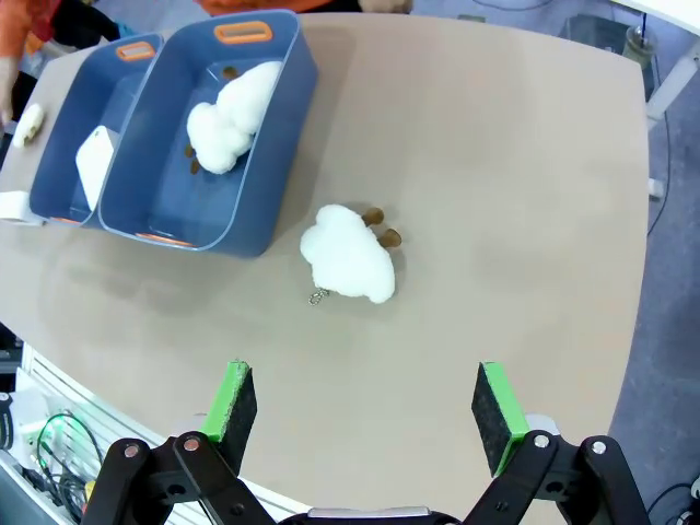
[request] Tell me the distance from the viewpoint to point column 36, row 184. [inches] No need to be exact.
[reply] Approximately 18 in
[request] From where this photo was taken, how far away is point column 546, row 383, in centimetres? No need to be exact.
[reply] Approximately 34 cm
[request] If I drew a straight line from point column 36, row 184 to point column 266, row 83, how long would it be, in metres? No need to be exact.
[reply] Approximately 0.39 m
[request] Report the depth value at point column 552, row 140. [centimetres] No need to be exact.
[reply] Approximately 37 cm
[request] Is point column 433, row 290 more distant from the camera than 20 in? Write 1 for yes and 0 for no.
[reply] 0
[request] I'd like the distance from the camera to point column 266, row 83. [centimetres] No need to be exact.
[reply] Approximately 39 cm
